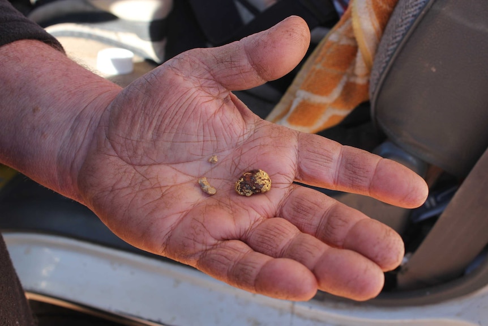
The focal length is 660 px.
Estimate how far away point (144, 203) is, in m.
0.366
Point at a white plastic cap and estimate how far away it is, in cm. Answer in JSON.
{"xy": [115, 61], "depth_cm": 54.9}
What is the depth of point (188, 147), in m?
0.387
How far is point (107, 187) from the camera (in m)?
0.378
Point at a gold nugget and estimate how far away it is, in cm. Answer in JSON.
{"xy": [253, 182], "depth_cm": 36.9}
